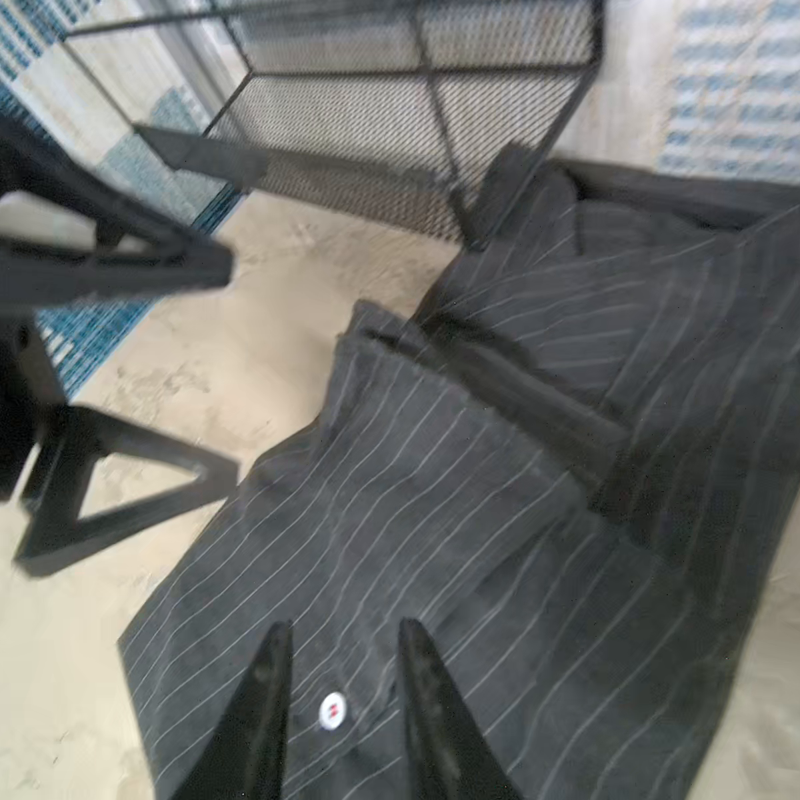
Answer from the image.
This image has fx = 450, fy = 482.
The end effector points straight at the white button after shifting 4 millimeters to the left and 107 millimeters down.
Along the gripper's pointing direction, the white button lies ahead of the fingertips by 49 millimeters.
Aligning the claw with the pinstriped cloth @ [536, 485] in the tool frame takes 76 millimeters to the right and 21 millimeters down.
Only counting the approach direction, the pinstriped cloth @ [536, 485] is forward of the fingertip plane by 79 millimeters.
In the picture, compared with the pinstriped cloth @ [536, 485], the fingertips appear lower.
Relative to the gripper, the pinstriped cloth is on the right.
